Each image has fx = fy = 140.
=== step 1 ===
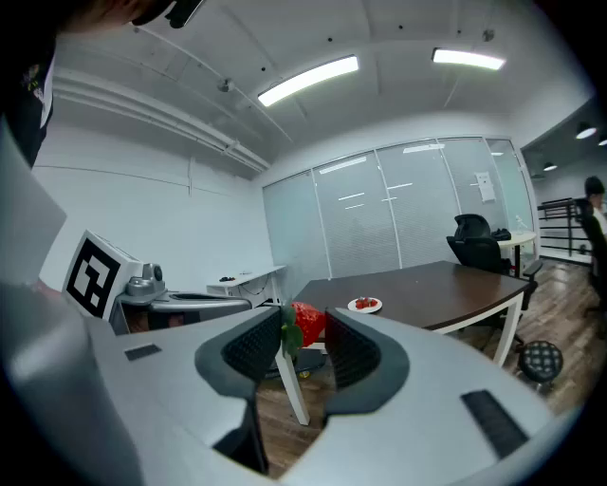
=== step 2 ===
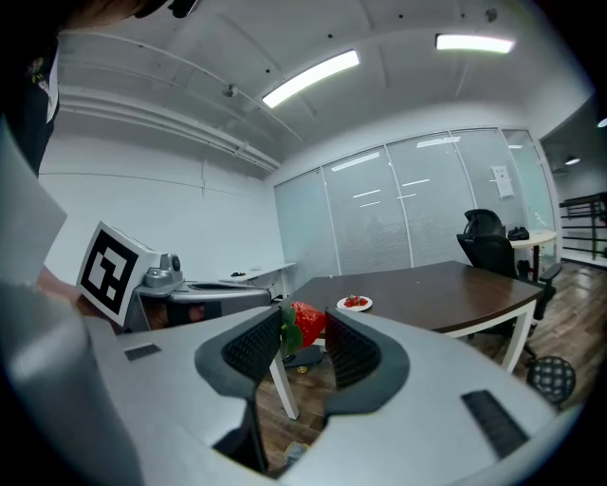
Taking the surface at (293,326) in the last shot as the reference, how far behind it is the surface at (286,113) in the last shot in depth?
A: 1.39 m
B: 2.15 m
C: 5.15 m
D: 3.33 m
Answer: B: 2.15 m
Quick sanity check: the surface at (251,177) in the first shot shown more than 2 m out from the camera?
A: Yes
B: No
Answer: A: Yes
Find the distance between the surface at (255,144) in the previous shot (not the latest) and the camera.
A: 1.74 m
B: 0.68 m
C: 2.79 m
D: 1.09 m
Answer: C: 2.79 m
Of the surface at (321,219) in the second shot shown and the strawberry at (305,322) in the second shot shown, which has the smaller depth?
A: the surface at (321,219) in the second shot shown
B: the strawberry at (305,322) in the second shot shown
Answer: B: the strawberry at (305,322) in the second shot shown
